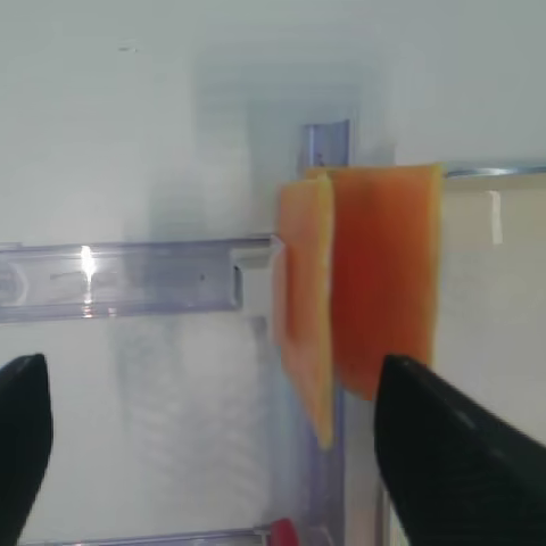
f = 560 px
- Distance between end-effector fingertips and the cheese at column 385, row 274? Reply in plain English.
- approx 9.5 cm
